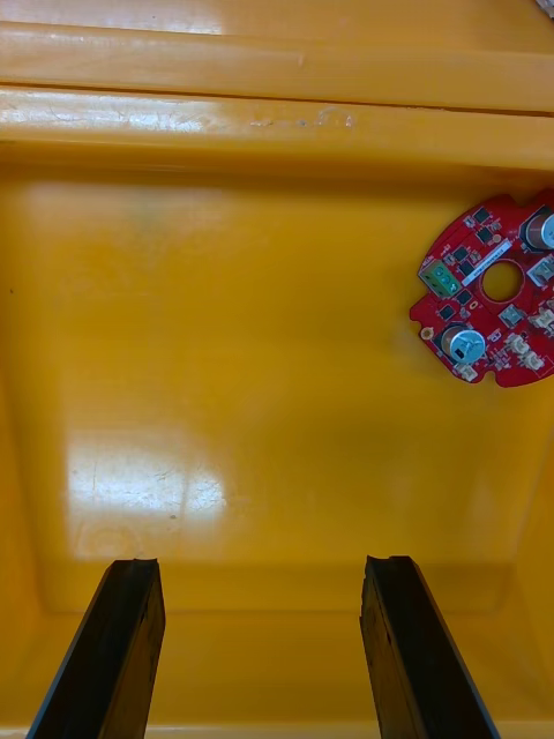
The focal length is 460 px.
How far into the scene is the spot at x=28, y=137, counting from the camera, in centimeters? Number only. 13.8
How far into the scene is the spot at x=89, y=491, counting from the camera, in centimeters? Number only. 25.6
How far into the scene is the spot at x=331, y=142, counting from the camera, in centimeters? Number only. 14.0
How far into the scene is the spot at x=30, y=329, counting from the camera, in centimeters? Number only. 22.2
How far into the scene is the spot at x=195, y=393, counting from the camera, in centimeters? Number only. 23.7
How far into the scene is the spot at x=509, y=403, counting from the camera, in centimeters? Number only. 24.7
